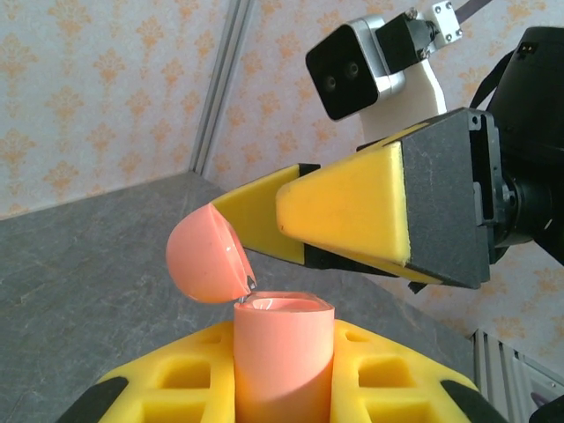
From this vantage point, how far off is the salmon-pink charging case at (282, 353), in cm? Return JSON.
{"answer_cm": 6.2}
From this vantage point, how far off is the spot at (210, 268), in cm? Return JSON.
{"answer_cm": 6.6}
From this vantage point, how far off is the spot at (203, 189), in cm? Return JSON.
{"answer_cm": 78.8}
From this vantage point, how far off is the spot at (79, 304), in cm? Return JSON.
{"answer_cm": 42.5}
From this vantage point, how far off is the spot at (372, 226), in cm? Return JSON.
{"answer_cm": 9.7}
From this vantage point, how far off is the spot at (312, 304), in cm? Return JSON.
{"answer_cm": 7.5}
